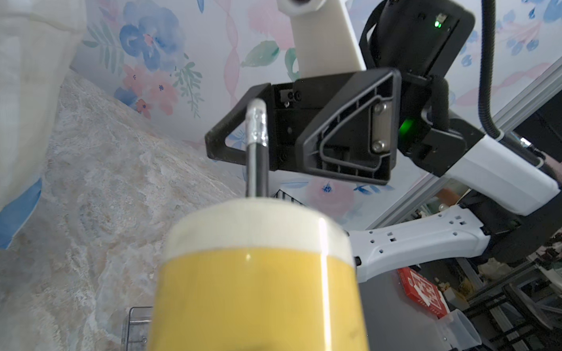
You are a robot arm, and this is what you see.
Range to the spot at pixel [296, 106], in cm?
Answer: 21.2
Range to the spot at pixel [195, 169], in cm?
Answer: 57.3
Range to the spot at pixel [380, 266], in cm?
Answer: 41.7
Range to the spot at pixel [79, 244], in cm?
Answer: 32.4
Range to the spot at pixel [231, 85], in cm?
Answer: 60.2
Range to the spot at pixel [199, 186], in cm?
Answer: 54.7
